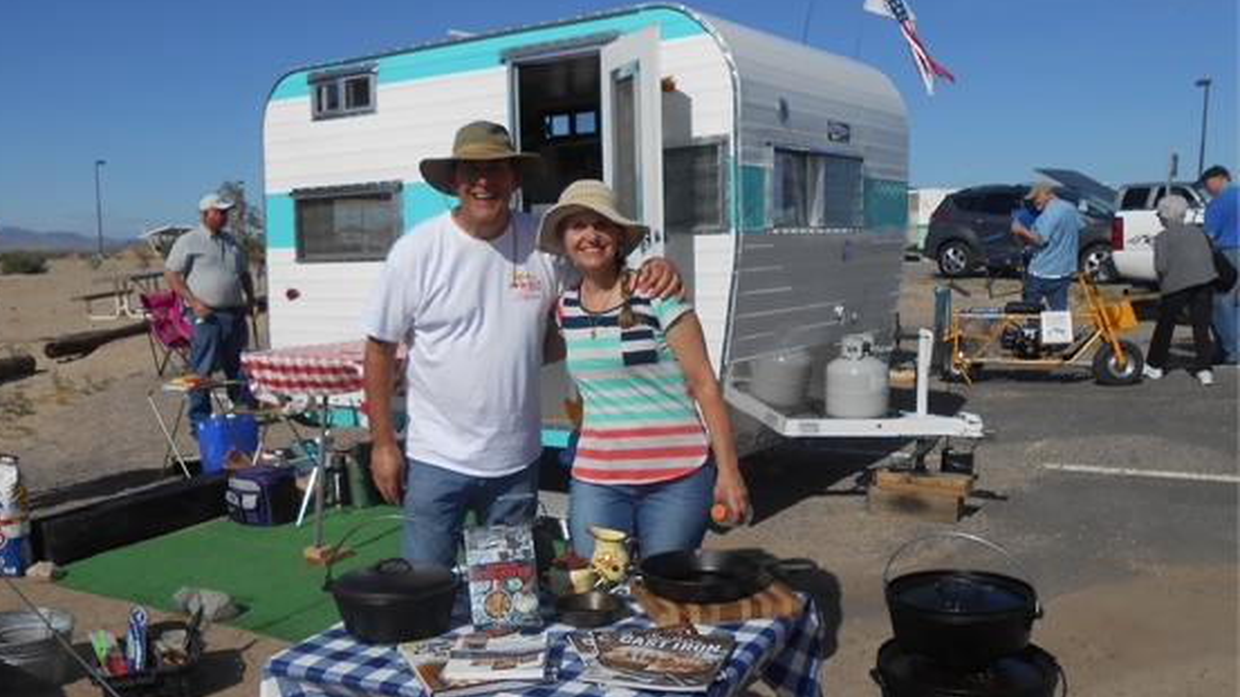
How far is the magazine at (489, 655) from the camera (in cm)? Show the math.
Endpoints: (447, 657), (547, 655)
Physical size: about 20.2 cm
Apparent size = sqrt((547 - 447)^2 + (657 - 655)^2) = 100 px
Focal length: about 1180 px
Distance = focal length * physical size / apparent size = 1180 * 20.2 / 100 = 238.4 cm
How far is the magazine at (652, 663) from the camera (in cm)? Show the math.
Endpoints: (573, 645), (733, 651)
Physical size: about 31.7 cm
Apparent size = sqrt((733 - 573)^2 + (651 - 645)^2) = 160 px
Distance = focal length * physical size / apparent size = 1180 * 31.7 / 160 = 233.8 cm
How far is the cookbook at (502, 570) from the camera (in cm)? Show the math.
Endpoints: (502, 524), (502, 627)
Physical size: about 22.6 cm
Apparent size = 627 - 524 = 103 px
Distance = focal length * physical size / apparent size = 1180 * 22.6 / 103 = 258.9 cm
